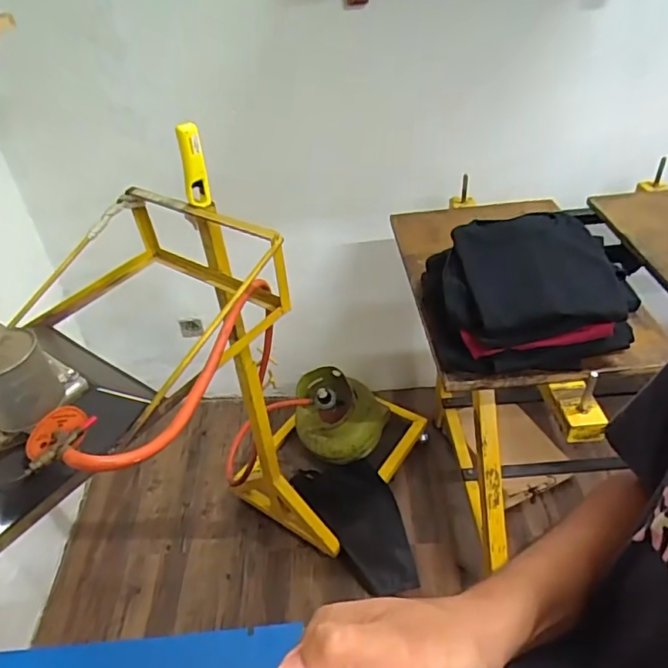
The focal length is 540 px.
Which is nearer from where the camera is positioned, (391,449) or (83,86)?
(83,86)

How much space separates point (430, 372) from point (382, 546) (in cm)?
73.2

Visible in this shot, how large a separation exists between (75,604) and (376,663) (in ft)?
5.15

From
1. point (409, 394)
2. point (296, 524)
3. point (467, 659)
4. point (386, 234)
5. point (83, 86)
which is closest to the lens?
point (467, 659)

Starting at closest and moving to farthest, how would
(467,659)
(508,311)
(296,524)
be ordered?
1. (467,659)
2. (508,311)
3. (296,524)

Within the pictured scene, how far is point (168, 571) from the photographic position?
5.143ft

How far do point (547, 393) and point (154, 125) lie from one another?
1161 millimetres

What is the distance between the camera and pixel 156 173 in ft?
5.17

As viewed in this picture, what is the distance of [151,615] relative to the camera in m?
1.38

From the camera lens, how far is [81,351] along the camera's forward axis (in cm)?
89.4

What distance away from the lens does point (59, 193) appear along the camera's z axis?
162.6 cm

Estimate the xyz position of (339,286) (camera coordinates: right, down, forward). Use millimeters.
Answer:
(18, -157, 1793)

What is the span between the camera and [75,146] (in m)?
1.50

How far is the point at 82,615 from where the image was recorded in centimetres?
145.7

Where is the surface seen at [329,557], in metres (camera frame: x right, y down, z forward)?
(-0.012, 0.619, 1.498)

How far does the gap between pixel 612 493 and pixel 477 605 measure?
0.568 ft

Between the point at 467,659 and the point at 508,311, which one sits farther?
the point at 508,311

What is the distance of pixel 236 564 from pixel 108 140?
1254 mm

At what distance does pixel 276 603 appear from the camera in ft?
4.97

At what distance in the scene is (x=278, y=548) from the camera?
1556mm

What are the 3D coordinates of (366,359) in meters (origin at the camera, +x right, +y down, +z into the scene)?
(0.116, 0.092, 1.980)

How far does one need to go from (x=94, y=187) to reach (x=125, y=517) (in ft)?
3.38
